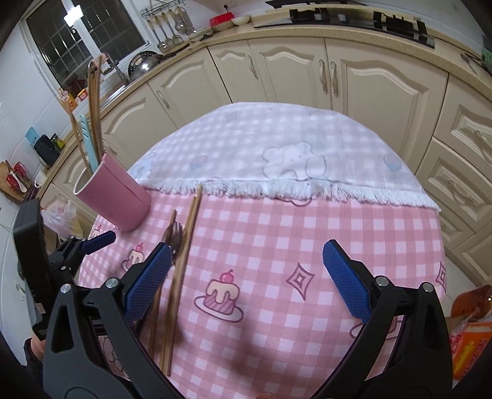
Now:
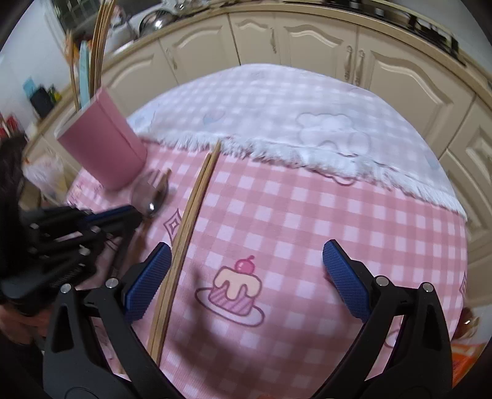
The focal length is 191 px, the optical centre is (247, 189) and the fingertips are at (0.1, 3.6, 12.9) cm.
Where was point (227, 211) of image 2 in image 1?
[212, 239]
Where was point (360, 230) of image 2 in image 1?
[315, 241]
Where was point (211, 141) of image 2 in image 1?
[196, 185]
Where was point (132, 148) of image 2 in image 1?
[138, 197]
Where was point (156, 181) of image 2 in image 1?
[159, 221]
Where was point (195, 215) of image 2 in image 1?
[188, 244]
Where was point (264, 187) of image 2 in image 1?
[237, 217]
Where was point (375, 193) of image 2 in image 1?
[330, 207]
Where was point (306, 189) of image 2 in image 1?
[269, 214]
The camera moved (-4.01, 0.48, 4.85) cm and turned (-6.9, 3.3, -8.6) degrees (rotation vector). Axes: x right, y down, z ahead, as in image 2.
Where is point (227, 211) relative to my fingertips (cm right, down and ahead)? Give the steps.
Same point in image 1: (212, 239)
Lens distortion: small
With the camera's turn undone = (212, 239) rotated by (6.9, -3.3, 8.6) degrees = (196, 209)
Shift in x = 196 - 227 = -31 px
Pixels from centre = 196 - 247 = -51 px
Depth = (focal length × move right - pixels from centre × move ahead) / shift = (191 × (-4.01) - (-51) × 4.85) / (-31) = (-765.91 - (-247.35)) / (-31) = -518.56 / (-31) = 16.7 cm
Right of the camera = (x - centre x) × depth / focal length = (227 - 247) × 16.7 / 191 = -1.7 cm
Down from the camera = (y - centre y) × depth / focal length = (211 - 189) × 16.7 / 191 = 1.9 cm
From the fingertips = (right, down, depth) - fingertips = (-1.7, 1.9, 16.7) - (0.1, 3.6, 12.9) = (-1.8, -1.7, 3.8) cm
If I closed now, would that point be between the fingertips? no
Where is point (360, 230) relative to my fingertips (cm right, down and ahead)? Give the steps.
Same point in image 1: (315, 241)
Lens distortion: too large to triangulate
Depth ≈ 12.7 cm
Right of the camera ≈ 8.8 cm
Down from the camera ≈ 3.3 cm
From the fingertips = (right, down, depth) - fingertips = (8.8, 3.3, 12.7) - (0.1, 3.6, 12.9) = (8.7, -0.3, -0.2) cm
If I closed now, would that point be between the fingertips? no
